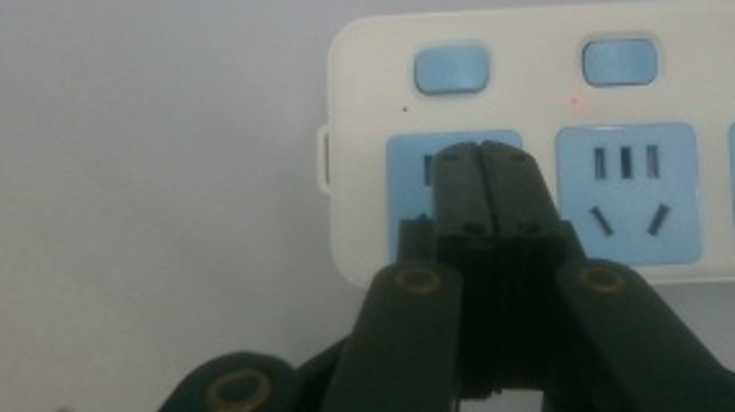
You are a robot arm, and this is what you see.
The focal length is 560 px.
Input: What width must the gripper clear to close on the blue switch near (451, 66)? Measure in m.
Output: 0.011
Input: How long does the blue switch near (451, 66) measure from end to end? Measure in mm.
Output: 18
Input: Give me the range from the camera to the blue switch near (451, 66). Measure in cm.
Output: 14.4
